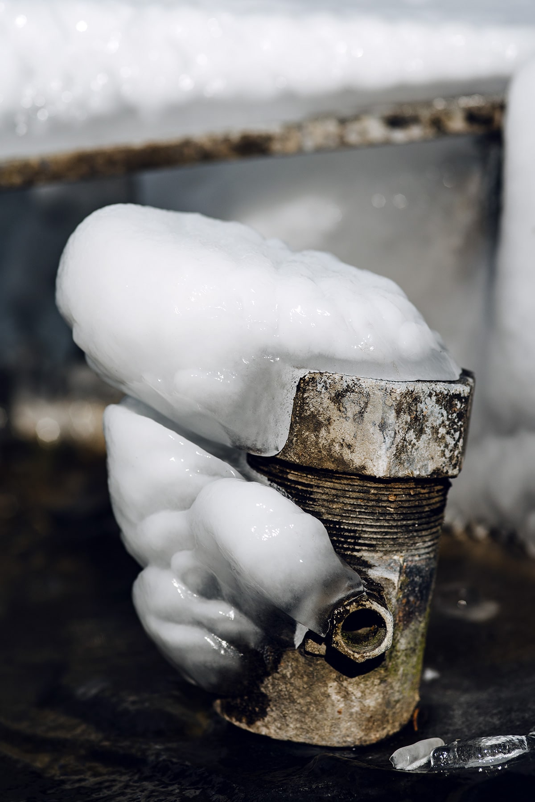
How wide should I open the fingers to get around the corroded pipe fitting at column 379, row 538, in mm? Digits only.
80
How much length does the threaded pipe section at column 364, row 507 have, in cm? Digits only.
8.1
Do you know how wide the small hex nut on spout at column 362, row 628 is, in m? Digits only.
0.025
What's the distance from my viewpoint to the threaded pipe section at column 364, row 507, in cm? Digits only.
43.7
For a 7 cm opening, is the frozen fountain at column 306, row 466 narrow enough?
No.
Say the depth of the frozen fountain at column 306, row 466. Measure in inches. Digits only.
17.0
